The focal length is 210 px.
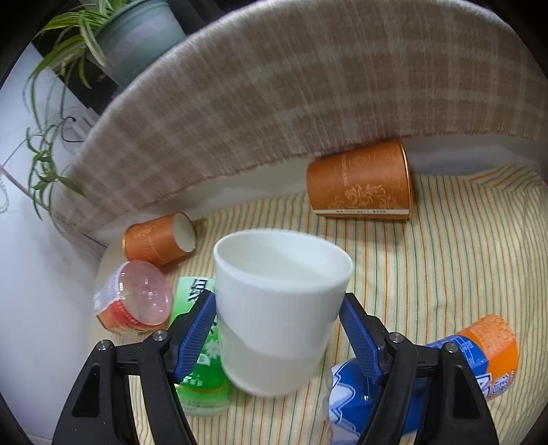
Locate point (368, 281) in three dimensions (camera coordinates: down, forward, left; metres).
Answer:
(0.037, 0.164, -0.078)

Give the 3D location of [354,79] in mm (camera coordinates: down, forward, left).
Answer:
(-107, 106, -54)

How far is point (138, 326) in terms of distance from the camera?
17.7cm

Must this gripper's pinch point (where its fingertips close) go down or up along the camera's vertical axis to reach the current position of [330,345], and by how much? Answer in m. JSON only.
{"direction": "down", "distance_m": 0.051}

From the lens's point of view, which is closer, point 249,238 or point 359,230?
point 249,238

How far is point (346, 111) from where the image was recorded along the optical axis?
0.131 metres

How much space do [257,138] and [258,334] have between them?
0.147 metres

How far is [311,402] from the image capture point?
0.436 feet

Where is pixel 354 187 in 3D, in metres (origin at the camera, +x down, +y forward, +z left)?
(-0.038, 0.149, -0.060)

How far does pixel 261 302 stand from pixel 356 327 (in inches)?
1.80

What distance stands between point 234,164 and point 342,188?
10.2cm

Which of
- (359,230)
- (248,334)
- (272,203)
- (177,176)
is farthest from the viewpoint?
(272,203)

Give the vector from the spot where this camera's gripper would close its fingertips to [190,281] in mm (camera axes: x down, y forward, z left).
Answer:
(1, 37, 73)

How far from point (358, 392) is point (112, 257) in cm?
49.3

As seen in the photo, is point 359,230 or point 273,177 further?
point 273,177

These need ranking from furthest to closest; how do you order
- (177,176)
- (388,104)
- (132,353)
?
1. (177,176)
2. (388,104)
3. (132,353)

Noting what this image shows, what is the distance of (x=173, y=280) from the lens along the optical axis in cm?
25.1

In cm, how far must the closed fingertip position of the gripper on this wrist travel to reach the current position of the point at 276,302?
4.4

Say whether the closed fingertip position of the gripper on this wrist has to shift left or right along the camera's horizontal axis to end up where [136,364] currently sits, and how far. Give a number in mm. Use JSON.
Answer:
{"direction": "left", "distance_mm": 55}

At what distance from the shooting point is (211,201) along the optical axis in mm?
254

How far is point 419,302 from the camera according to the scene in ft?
0.451

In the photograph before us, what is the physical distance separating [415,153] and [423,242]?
0.279ft

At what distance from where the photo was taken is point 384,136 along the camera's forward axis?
0.142 metres

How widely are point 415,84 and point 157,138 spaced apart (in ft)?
0.721

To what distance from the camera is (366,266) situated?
170 mm

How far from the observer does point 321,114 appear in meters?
0.137

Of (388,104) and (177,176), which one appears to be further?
(177,176)
